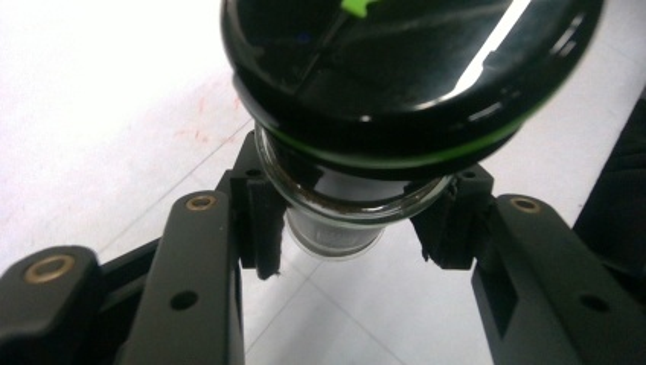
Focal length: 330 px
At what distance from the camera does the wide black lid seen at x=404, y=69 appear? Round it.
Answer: 2 inches.
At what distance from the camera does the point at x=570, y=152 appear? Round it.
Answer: 9 inches.
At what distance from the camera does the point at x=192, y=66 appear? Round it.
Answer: 9 inches.
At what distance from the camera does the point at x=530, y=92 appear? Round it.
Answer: 2 inches.
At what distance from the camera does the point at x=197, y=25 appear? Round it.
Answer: 9 inches.
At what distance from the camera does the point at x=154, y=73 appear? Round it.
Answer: 8 inches.
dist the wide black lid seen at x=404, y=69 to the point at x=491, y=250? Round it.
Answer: 2 inches.
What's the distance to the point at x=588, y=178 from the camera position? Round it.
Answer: 9 inches.
